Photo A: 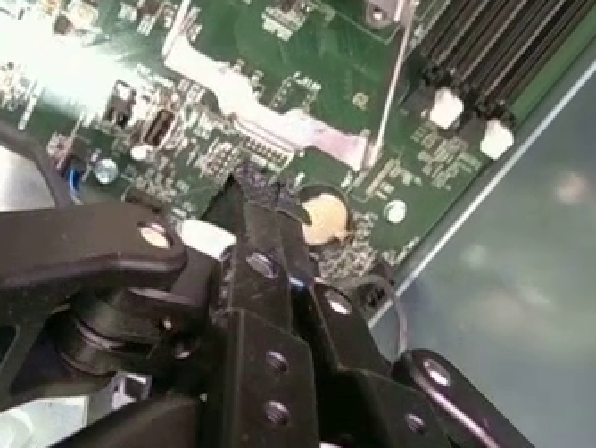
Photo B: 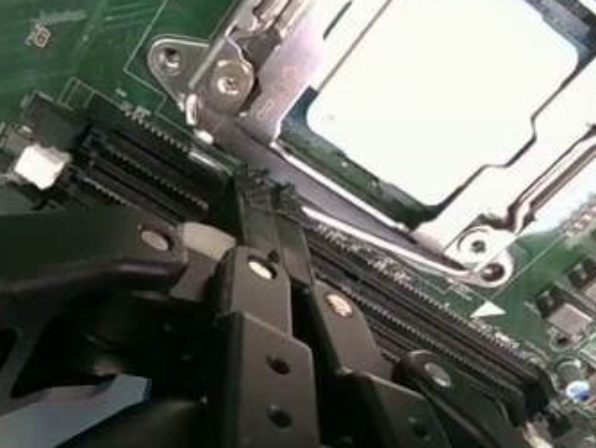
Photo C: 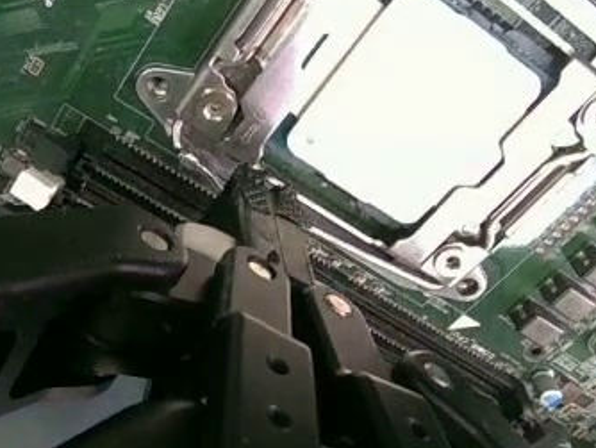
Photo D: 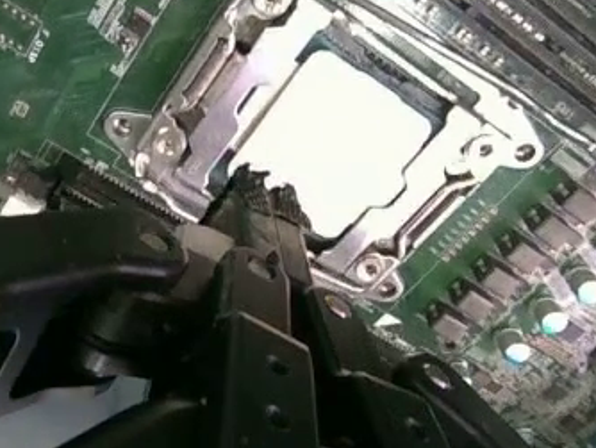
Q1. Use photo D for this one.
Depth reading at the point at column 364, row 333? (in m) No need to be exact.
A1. The point at column 364, row 333 sits about 0.12 m away.

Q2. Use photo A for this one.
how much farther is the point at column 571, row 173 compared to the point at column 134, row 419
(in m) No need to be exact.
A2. The gap is 0.14 m.

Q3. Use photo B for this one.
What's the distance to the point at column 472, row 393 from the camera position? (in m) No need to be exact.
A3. Maybe 0.12 m.

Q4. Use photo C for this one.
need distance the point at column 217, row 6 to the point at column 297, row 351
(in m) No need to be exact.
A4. Looks like 0.08 m.

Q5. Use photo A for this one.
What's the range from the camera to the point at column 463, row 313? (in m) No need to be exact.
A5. 0.23 m.

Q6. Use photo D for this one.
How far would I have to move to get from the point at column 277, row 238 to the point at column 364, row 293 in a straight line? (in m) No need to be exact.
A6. Around 0.09 m, point to point.

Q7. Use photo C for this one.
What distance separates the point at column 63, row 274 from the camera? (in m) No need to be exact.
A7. Somewhere near 0.09 m.

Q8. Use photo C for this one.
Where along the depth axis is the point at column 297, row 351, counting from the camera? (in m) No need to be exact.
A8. Its depth is about 0.10 m.

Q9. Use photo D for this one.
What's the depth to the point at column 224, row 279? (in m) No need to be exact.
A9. 0.11 m or so.

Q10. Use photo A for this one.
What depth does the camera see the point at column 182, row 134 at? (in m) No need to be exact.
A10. The camera is 0.23 m from the point at column 182, row 134.

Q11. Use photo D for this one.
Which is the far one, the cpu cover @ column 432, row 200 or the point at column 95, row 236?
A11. It would be the cpu cover @ column 432, row 200.

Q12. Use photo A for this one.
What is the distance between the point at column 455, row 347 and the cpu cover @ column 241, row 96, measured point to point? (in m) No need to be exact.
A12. They're about 0.10 m apart.

